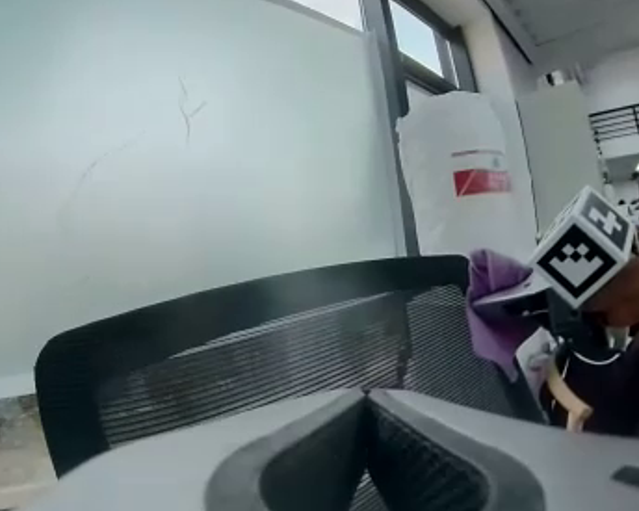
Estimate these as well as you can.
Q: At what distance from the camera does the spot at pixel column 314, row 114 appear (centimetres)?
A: About 98.9 cm.
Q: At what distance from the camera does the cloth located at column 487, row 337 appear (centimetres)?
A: About 31.3 cm.
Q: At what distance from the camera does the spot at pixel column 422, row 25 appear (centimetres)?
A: About 152.9 cm.
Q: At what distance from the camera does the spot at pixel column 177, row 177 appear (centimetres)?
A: About 73.4 cm.
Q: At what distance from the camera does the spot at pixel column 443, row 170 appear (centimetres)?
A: About 58.4 cm.
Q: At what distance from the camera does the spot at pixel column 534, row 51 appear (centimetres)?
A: About 200.2 cm.
